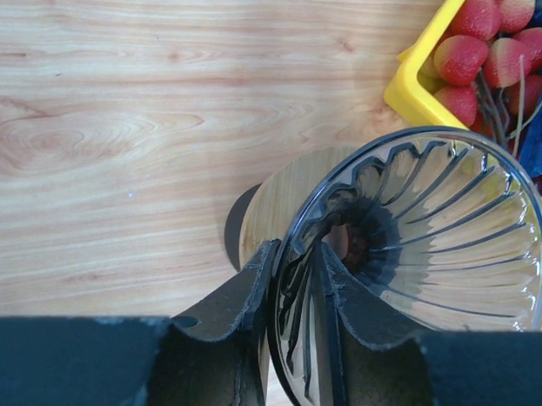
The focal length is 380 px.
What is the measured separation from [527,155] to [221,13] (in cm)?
26.8

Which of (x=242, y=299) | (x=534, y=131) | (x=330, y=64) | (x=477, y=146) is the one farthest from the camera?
(x=330, y=64)

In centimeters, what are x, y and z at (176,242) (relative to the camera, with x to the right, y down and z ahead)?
(-7.4, 3.2, 30.3)

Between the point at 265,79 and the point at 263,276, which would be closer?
the point at 263,276

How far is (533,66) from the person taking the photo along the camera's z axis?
29.9cm

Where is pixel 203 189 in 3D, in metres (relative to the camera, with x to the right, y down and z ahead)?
(-0.054, -0.010, 0.307)

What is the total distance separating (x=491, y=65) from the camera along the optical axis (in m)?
0.288

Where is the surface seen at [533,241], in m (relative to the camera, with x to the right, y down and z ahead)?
(0.110, 0.016, 0.148)

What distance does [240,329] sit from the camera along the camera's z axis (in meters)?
0.068

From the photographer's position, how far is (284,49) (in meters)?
0.321

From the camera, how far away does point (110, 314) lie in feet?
0.961

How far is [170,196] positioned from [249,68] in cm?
12.4

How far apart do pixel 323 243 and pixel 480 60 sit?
0.247 meters

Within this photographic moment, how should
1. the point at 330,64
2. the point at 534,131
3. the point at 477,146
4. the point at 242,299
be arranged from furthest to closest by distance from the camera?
the point at 330,64
the point at 534,131
the point at 477,146
the point at 242,299

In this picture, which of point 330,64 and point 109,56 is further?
point 330,64

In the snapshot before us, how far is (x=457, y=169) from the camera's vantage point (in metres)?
0.151

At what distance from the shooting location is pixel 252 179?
316 mm

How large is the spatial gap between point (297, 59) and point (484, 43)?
151 millimetres

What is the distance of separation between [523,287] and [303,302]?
0.095 m

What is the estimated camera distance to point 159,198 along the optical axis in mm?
300

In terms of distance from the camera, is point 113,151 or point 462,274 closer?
point 462,274

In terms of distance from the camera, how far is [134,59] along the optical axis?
0.295 meters

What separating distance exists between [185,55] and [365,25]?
16.4 centimetres
